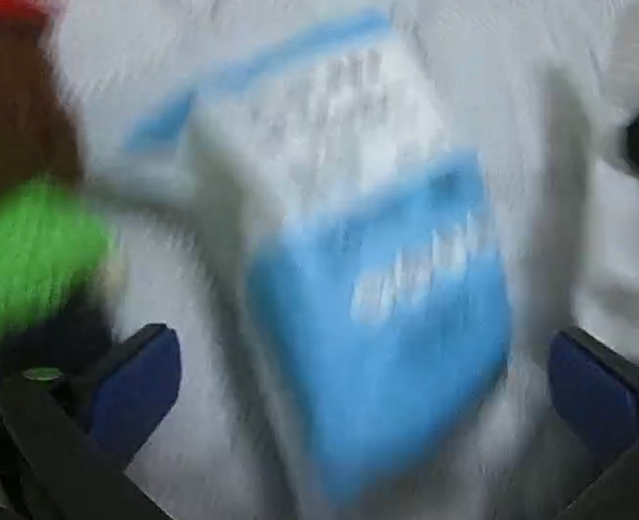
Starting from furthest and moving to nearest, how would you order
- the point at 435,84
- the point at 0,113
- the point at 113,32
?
the point at 435,84
the point at 113,32
the point at 0,113

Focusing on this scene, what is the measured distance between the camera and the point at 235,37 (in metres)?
0.20

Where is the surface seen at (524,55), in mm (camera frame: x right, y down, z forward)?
(70, -69, 235)

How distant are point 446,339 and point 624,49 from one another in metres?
0.10

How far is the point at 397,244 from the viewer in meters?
0.15

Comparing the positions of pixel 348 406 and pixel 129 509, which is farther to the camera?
pixel 348 406

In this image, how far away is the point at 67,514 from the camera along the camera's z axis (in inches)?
2.80

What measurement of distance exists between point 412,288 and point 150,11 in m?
0.11

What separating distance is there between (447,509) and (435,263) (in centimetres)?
7.7

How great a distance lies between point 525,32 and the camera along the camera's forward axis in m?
0.24

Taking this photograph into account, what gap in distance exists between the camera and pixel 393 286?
146 mm

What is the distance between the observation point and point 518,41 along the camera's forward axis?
23.6 cm

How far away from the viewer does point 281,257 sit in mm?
139

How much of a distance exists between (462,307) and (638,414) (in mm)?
56

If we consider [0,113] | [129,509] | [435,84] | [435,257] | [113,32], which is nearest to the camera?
[129,509]

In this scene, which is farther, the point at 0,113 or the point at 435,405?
the point at 435,405

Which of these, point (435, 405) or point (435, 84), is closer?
point (435, 405)

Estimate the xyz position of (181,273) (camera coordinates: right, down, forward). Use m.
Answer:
(-0.035, 0.004, 0.182)

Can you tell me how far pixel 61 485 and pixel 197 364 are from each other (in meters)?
0.10

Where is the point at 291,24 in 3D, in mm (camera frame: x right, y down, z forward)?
(-9, -70, 209)

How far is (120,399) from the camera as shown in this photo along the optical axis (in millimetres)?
118

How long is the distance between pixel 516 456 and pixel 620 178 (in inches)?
3.35

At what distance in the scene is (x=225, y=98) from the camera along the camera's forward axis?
0.15m
